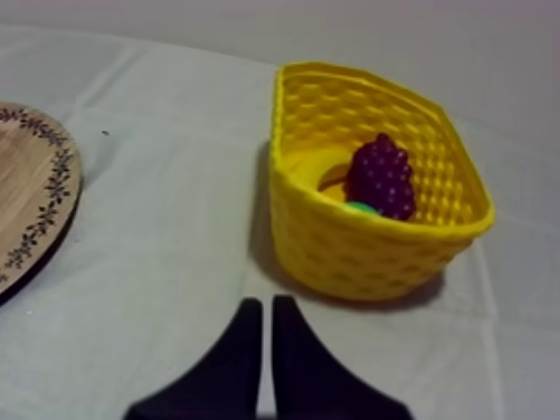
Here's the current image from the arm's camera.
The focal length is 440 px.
> What is the depth value of the spot at 66,34? Roughly is fine.
Somewhere near 23 inches.
> Report the point-to-point distance between the spot at 287,261 and the spot at 66,34. Roughly is fine.
Close to 21 inches.
> The spot at 7,73 and the spot at 101,352: which one is nearer to the camera?
The spot at 101,352 is nearer the lens.
> For this image, determine the depth of the spot at 413,364. Roughly is fine.
Estimated at 12 inches.
> How much distance separates the camera from the spot at 501,244? Roughly is fine.
It's 17 inches away.
> Tell me the distance from the camera to the spot at 459,299. Roughly is fine.
Approximately 14 inches.
> How far away from the viewer does the spot at 287,261 sit? Roughly is fine.
The camera is 13 inches from the spot at 287,261.
